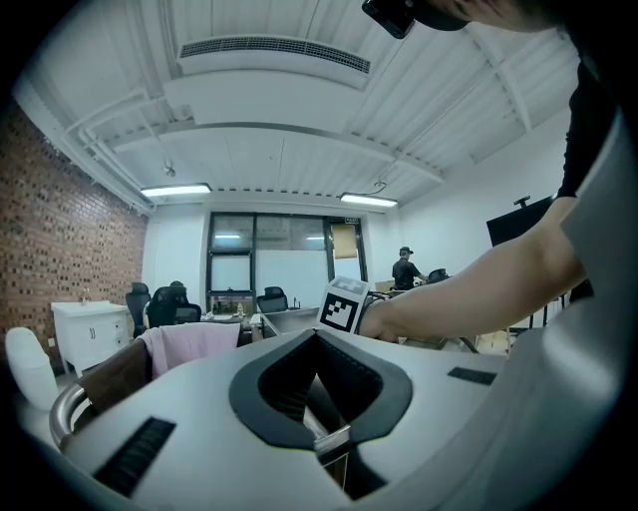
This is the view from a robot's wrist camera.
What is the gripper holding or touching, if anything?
There is a shiny metallic object between the gripper's jaws, but it isn't clear what it is or whether it is being held.
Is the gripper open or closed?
The gripper's tips look closed together.
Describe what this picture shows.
A wide-angle view of a bright room with a white ceiling, a brick wall, windows and office chairs, with a gripper in front, a person's arm reaching in from the right, and another person in dark clothes in the background.
Report the point-to-point distance between the pink cloth at x=191, y=344 and point x=286, y=158.
About 2.4 m
what depth is the pink cloth at x=191, y=344 at
About 0.3 m
